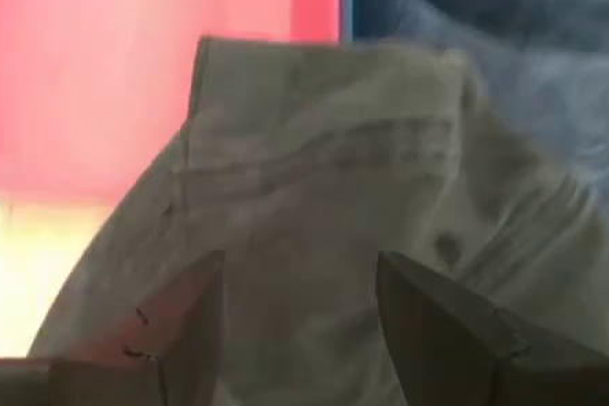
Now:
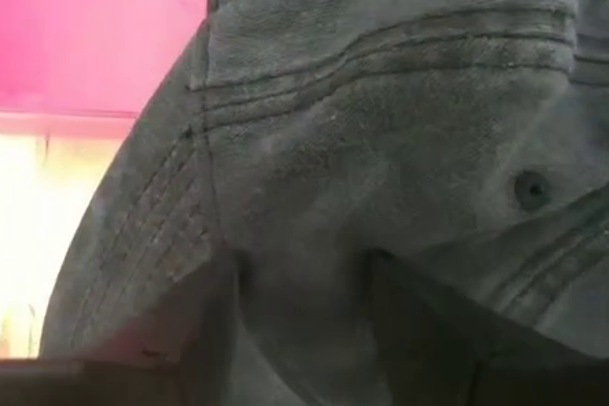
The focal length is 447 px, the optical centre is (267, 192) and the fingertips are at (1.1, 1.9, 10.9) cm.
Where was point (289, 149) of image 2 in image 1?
[256, 222]
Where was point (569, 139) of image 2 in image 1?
[465, 210]
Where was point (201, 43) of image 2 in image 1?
[183, 139]
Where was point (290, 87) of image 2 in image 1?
[256, 173]
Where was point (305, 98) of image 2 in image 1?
[268, 182]
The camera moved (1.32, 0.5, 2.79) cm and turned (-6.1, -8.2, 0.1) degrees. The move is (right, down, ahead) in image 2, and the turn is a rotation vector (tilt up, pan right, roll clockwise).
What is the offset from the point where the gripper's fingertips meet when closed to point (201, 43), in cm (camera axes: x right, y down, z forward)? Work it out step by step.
In image 1: (183, 139)
Lens distortion: small
Corrected for the turn = (183, 139) rotated by (6.1, 8.2, -0.1) degrees = (247, 91)
Shift in y = 91 − 43 = 48 px
Pixels from centre = 91 − 192 = -101 px
Depth = (focal length × move down − pixels from centre × move ahead) / shift = (447 × 0.5 − (-101) × 2.79) / 48 = (223.5 − (-281.79)) / 48 = 505.29 / 48 = 10.5 cm
Right of the camera = (x − centre x) × depth / focal length = (201 − 267) × 10.5 / 447 = -1.6 cm
Down from the camera = (y − centre y) × depth / focal length = (43 − 192) × 10.5 / 447 = -3.5 cm
Offset = (right, down, depth) − fingertips = (-1.6, -3.5, 10.5) − (1.1, 1.9, 10.9) = (-2.7, -5.4, -0.4) cm
Would closing now pinch that exact spot? no
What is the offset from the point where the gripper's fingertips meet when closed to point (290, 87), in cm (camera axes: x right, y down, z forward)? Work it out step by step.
In image 1: (256, 173)
Lens distortion: small
Corrected for the turn = (256, 173) rotated by (6.1, 8.2, -0.1) degrees = (320, 125)
Shift in y = 125 − 87 = 38 px
Pixels from centre = 125 − 192 = -67 px
Depth = (focal length × move down − pixels from centre × move ahead) / shift = (447 × 0.5 − (-67) × 2.79) / 38 = (223.5 − (-186.93)) / 38 = 410.43 / 38 = 10.8 cm
Right of the camera = (x − centre x) × depth / focal length = (290 − 267) × 10.8 / 447 = 0.6 cm
Down from the camera = (y − centre y) × depth / focal length = (87 − 192) × 10.8 / 447 = -2.5 cm
Offset = (right, down, depth) − fingertips = (0.6, -2.5, 10.8) − (1.1, 1.9, 10.9) = (-0.5, -4.4, -0.1) cm
Would closing now pinch that exact spot? no
